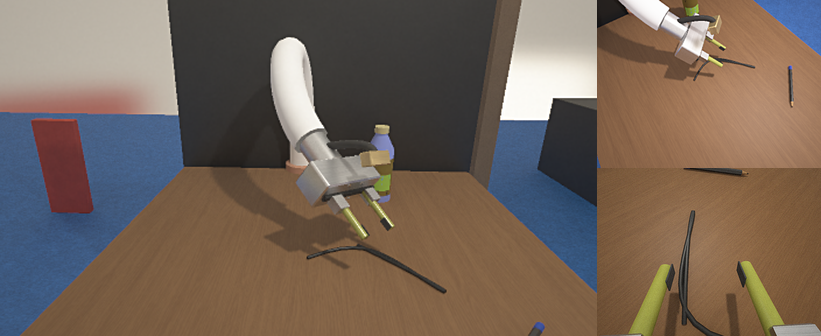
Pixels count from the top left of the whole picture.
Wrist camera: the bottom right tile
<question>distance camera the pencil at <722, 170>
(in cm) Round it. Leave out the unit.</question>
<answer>24</answer>
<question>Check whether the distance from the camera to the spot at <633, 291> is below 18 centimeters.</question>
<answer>Yes</answer>
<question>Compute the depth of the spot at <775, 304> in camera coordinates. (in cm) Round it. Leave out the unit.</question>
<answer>16</answer>
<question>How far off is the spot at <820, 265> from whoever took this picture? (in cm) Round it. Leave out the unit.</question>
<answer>20</answer>
